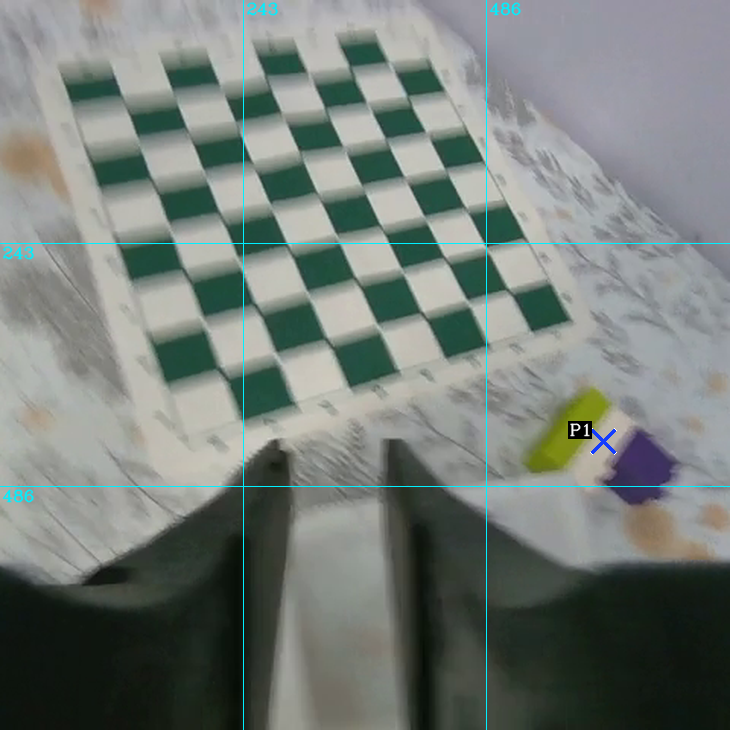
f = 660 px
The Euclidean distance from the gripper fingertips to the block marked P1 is 32cm.
